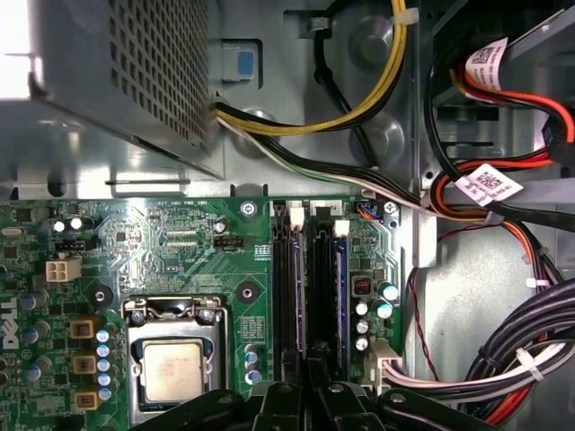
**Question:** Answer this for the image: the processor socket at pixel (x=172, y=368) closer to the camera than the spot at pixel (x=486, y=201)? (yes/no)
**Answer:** no

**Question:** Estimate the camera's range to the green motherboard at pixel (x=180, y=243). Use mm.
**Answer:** approximately 182 mm

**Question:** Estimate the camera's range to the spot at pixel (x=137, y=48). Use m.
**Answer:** approximately 0.070 m

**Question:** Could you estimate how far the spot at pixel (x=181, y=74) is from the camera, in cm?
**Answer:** approximately 10.5 cm

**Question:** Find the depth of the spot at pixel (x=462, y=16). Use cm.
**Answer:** approximately 15.6 cm

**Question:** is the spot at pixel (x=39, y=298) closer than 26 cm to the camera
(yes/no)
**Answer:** yes

